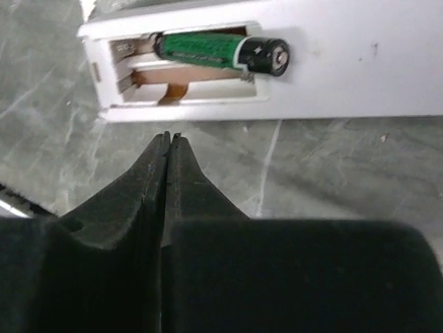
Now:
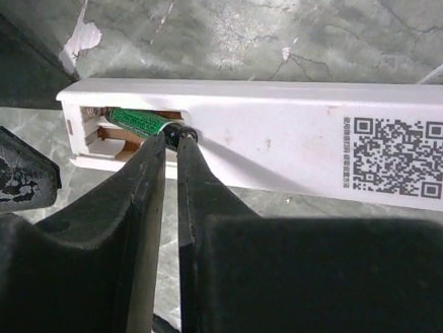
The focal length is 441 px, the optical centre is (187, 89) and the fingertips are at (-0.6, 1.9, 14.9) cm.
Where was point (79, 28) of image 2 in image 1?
out of view
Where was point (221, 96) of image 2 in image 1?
out of view
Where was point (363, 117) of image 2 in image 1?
out of view
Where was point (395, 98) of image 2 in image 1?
out of view
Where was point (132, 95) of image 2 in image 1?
[183, 13]
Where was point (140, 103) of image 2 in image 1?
[191, 20]
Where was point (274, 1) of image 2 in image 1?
out of view
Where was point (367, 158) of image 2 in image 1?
out of view
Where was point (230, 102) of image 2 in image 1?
out of view
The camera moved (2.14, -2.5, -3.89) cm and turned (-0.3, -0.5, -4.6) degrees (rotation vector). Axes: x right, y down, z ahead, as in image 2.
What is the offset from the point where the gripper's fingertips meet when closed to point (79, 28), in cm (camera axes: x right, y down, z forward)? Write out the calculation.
Same point in image 1: out of view, so can't triangulate
Estimated depth ≈ 19.1 cm
Right of the camera = (x - centre x) · depth / focal length = (79 - 187) · 19.1 / 441 = -4.7 cm
Down from the camera = (y - centre y) · depth / focal length = (28 - 89) · 19.1 / 441 = -2.6 cm
From the fingertips = (right, down, depth) - fingertips = (-4.7, -2.6, 19.1) - (-0.6, 1.9, 14.9) = (-4.1, -4.5, 4.2) cm
If I closed now, would that point be between the fingertips? no
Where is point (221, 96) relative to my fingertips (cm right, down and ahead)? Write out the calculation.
Same point in image 1: out of view, so can't triangulate
Estimated depth ≈ 15.2 cm
Right of the camera = (x - centre x) · depth / focal length = (221 - 187) · 15.2 / 441 = 1.2 cm
Down from the camera = (y - centre y) · depth / focal length = (96 - 89) · 15.2 / 441 = 0.2 cm
From the fingertips = (right, down, depth) - fingertips = (1.2, 0.2, 15.2) - (-0.6, 1.9, 14.9) = (1.8, -1.7, 0.3) cm
If I closed now, would that point be between the fingertips? maybe
